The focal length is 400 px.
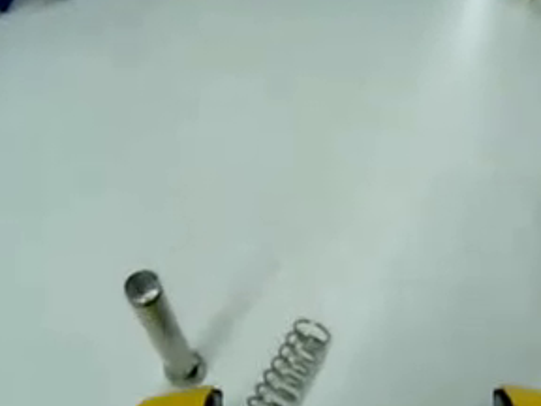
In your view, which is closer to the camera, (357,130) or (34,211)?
(34,211)

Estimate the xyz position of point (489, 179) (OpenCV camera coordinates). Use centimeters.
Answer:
(14.1, -1.6, 23.1)

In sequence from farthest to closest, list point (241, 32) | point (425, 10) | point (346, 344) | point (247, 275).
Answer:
point (425, 10) > point (241, 32) > point (247, 275) > point (346, 344)

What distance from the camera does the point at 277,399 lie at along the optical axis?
132 mm

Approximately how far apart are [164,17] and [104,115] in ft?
0.926

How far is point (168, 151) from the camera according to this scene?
0.259m

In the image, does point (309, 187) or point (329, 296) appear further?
point (309, 187)

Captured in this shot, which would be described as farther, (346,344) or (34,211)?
(34,211)

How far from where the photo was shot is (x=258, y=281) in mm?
180

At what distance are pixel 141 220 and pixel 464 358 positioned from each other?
0.572 feet

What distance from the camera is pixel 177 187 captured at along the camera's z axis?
231 mm

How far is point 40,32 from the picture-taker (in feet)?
1.738

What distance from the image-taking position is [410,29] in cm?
47.4

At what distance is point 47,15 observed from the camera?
2.030ft

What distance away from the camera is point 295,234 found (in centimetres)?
20.2

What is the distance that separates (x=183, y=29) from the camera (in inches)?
18.26

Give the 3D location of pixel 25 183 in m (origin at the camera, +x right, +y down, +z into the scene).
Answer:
(-0.173, -0.014, 0.240)

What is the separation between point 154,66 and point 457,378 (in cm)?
36.6

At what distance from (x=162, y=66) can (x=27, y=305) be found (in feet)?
0.888

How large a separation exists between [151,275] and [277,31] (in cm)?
40.2

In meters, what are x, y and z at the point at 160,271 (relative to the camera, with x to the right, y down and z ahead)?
(-0.054, 0.032, 0.186)

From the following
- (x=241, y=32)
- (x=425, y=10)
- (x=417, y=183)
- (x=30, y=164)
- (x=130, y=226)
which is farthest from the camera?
(x=425, y=10)

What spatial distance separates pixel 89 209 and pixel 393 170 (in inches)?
7.35
